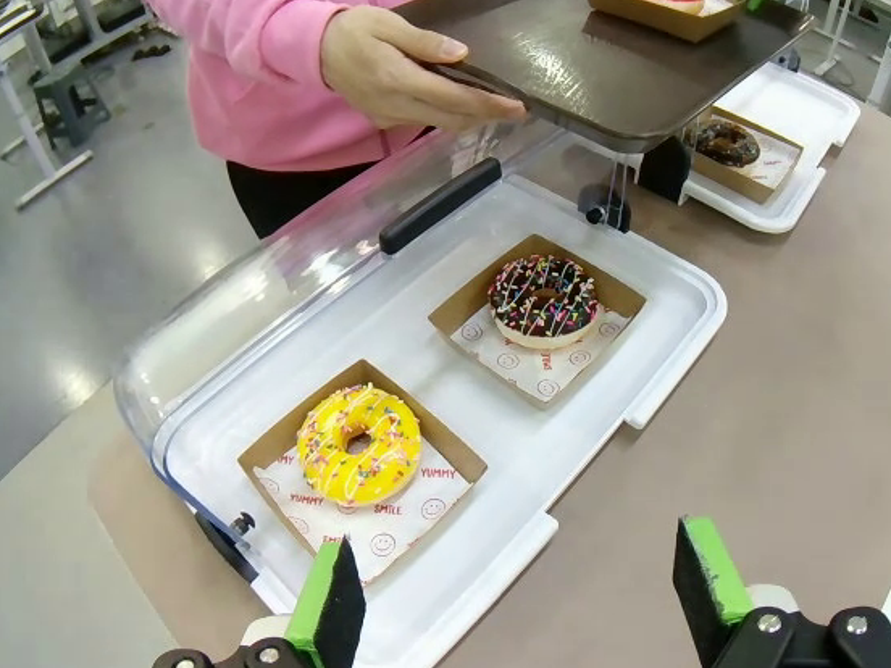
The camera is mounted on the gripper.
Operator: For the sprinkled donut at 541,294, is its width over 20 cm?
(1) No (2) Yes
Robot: 1
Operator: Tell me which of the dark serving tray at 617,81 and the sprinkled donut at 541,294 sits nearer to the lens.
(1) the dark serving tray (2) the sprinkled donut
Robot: 1
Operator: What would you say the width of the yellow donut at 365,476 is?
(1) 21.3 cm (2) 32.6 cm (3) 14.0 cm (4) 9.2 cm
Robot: 4
